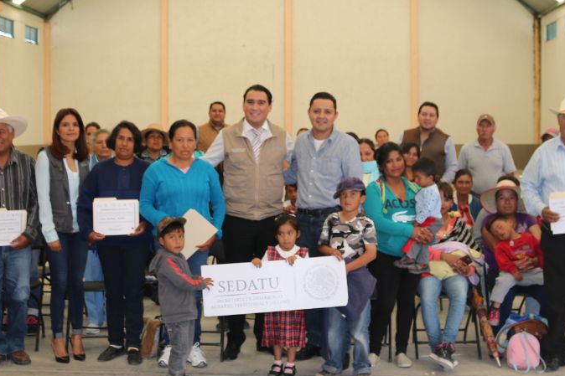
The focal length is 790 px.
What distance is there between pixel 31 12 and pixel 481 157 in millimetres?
18932

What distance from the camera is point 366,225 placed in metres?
5.15

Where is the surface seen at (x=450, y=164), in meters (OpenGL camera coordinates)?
(1.60, 0.23, -7.58)

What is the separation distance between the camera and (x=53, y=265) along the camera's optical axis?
555cm

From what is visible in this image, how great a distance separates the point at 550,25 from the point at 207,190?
1998cm

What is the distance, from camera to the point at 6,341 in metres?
5.58

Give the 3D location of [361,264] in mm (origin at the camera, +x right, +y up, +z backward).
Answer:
(505, -485, -5093)

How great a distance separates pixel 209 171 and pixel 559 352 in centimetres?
267

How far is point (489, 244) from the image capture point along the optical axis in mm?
5967

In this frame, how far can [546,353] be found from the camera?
548 centimetres

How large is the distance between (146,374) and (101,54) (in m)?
19.7

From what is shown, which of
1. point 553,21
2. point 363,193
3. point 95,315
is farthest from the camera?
point 553,21

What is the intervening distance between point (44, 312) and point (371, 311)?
11.4 feet

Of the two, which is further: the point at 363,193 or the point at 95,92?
the point at 95,92

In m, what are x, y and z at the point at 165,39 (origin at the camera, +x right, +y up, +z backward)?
(-3.44, 4.37, -23.13)

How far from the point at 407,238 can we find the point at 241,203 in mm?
1152

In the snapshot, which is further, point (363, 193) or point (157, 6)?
point (157, 6)

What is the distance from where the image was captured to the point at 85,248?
562 centimetres

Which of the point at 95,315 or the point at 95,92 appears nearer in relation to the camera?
the point at 95,315

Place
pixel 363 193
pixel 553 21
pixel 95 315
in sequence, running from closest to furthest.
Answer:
pixel 363 193, pixel 95 315, pixel 553 21

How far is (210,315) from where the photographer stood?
5009mm

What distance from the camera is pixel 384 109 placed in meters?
22.7

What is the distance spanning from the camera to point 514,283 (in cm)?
576
